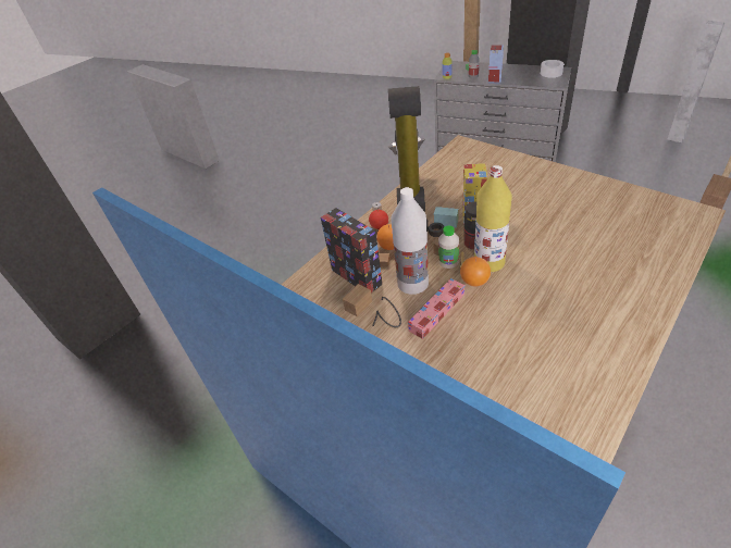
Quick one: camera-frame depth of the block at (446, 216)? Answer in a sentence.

The z-distance from the camera to the block at (446, 216) is 1.56 meters.

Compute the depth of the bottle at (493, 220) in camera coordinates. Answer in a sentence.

From where the picture was taken, the bottle at (493, 220) is about 1.30 meters away.

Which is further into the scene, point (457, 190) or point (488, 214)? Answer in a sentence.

Between point (457, 190) and point (488, 214), the more distant from the lens is point (457, 190).

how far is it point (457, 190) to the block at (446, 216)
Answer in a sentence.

As the crow flies, point (457, 190) to the block at (446, 216) is 0.20 meters.

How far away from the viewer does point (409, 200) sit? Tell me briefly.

The range from the camera to point (409, 200) is 1.22 meters.

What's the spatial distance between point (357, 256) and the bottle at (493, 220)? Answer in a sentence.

The bottle at (493, 220) lies at a distance from point (357, 256) of about 0.36 meters.

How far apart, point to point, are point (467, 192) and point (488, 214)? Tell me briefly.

Straight-line distance, point (467, 192) to point (488, 214): 0.21 meters.

